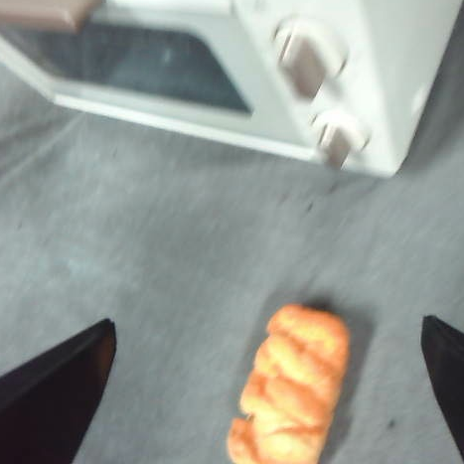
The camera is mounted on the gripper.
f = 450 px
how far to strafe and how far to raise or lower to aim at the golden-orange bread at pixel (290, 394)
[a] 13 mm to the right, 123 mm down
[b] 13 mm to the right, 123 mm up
a

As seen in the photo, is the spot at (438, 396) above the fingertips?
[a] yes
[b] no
b

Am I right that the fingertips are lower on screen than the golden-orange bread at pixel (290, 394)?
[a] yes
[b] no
b

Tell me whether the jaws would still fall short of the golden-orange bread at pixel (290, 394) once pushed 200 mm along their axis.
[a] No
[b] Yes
a

